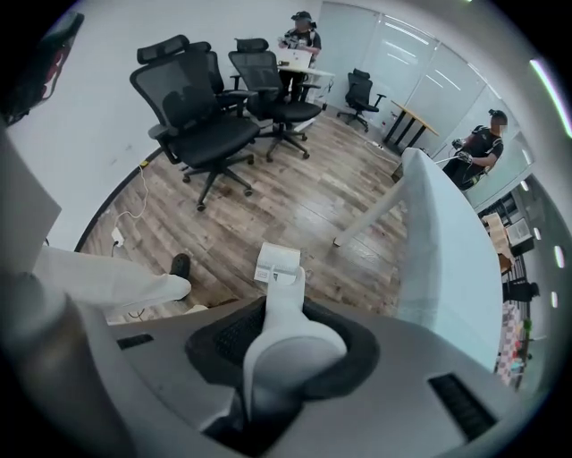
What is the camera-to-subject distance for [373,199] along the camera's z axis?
3.839ft

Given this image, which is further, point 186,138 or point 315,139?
point 315,139

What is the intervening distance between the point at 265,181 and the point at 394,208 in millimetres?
1317

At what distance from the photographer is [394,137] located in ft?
6.306

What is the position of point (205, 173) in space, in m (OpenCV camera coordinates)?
(-0.730, -0.528, 1.071)

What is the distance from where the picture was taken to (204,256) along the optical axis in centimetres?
80.6

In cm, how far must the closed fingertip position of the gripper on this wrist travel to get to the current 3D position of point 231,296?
78.1

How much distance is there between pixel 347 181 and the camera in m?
1.215

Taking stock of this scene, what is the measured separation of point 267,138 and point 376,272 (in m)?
1.711

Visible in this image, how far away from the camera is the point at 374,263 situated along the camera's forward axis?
3.007 feet

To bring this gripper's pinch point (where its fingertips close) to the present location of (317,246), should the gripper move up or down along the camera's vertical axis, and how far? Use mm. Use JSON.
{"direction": "down", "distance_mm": 47}

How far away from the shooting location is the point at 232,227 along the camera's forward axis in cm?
90.5

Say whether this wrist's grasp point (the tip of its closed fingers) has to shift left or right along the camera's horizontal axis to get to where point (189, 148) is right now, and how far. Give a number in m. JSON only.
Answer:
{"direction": "left", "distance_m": 0.523}

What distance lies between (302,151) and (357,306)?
149.4 cm

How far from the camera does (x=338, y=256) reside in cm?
90.5

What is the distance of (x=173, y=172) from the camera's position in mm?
1055

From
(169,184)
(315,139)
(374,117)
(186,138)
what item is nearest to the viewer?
(186,138)

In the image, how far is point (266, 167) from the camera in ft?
3.803

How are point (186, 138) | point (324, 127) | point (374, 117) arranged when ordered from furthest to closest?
point (374, 117)
point (324, 127)
point (186, 138)

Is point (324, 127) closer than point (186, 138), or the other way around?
point (186, 138)

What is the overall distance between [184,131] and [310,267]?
4.135 ft

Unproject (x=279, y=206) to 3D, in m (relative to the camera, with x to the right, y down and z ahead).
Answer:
(-0.046, -0.195, 1.010)

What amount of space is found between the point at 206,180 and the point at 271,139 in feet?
2.789

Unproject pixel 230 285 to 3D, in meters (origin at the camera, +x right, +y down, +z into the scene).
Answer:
(-0.336, 0.327, 0.759)

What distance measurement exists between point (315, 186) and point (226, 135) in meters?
0.783

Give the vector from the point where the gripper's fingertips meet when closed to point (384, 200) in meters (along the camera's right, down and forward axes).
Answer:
(0.424, -0.184, 0.380)
